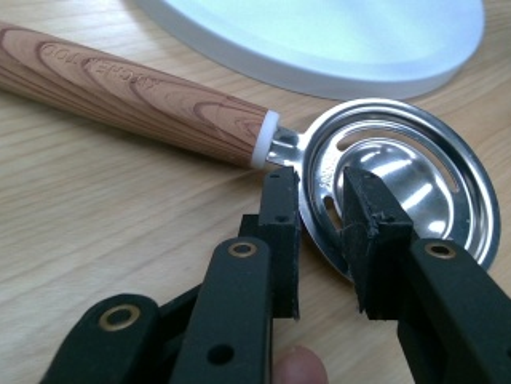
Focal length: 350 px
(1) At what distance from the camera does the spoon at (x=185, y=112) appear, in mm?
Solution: The camera is 104 millimeters from the spoon at (x=185, y=112).
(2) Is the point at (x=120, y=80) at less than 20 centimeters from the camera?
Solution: Yes
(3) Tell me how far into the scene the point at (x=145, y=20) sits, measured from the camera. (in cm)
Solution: Roughly 14.4 centimeters from the viewpoint.
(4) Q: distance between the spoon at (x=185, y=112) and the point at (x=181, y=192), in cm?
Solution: I get 2.5 centimeters.
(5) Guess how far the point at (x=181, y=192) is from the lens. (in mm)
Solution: It's 111 millimeters away.
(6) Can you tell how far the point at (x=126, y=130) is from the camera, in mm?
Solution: It's about 118 millimeters away.
